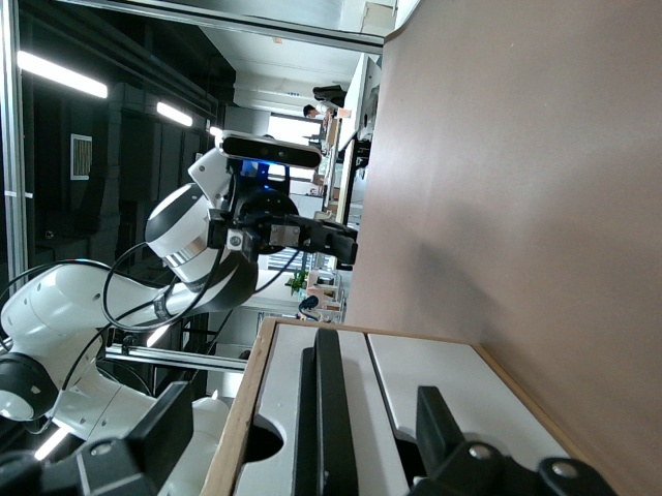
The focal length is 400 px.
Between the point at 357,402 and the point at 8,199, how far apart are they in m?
1.516

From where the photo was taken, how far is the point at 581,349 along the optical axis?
24.5cm

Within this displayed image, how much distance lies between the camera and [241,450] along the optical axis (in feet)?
0.628

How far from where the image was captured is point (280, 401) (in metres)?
0.237

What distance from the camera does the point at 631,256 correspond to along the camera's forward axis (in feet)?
0.711

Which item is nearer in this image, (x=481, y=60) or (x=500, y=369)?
(x=500, y=369)

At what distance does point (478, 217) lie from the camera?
42.2cm

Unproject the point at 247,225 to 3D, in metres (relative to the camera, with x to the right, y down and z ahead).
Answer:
(-0.092, -0.026, 0.429)

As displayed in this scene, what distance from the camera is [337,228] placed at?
1.563 ft

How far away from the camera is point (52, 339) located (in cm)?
58.5

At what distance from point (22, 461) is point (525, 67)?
42.3 cm

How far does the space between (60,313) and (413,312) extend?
509 mm

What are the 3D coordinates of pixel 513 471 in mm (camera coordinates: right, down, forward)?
(48, 59, 105)

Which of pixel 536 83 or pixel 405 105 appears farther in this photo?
pixel 405 105

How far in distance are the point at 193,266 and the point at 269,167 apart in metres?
0.167

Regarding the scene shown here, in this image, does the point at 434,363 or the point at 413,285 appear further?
the point at 413,285

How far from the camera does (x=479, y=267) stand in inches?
15.92
